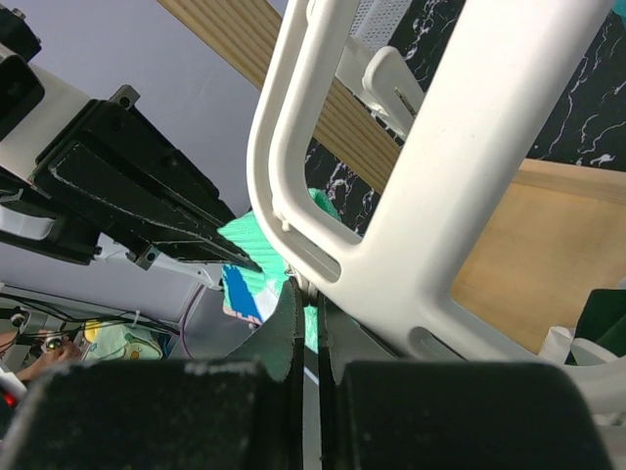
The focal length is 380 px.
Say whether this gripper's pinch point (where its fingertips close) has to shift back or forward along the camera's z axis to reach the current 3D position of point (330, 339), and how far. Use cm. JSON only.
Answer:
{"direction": "back", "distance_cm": 5.9}

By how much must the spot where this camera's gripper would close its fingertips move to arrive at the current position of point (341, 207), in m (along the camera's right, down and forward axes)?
(0.049, -0.080, 0.578)

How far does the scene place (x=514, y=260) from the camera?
48.3 centimetres

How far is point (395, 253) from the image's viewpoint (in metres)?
0.100

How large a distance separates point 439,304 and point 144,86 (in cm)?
82.7

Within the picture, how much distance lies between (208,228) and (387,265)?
14.9 centimetres

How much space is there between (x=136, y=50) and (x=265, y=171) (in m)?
0.765

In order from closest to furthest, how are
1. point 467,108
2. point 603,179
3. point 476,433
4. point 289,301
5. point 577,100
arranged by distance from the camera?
point 476,433 → point 467,108 → point 289,301 → point 603,179 → point 577,100

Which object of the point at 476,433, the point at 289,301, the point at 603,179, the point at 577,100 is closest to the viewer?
the point at 476,433

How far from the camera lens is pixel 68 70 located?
685mm

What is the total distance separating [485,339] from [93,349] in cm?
110.1

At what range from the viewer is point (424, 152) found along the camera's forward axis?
0.092 m

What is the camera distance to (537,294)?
451 mm

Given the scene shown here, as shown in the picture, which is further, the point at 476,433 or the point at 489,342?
the point at 489,342

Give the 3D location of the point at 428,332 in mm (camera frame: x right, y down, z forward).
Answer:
(31, 25, 105)

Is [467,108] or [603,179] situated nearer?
[467,108]

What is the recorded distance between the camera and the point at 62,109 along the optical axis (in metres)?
0.213

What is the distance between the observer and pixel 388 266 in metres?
0.102

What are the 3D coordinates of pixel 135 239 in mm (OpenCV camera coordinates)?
(-125, 0, 264)

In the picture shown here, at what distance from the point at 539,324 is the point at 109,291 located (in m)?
0.828

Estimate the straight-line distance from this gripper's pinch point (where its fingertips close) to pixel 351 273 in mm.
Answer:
43

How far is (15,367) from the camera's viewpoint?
759 mm

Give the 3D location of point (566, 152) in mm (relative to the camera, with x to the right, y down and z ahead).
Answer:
(322, -112, 488)

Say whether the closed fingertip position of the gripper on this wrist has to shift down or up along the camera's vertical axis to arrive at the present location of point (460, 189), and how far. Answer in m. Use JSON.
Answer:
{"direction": "up", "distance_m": 0.031}

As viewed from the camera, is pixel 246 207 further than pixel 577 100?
Yes

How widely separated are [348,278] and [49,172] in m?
0.185

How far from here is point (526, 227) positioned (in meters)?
0.487
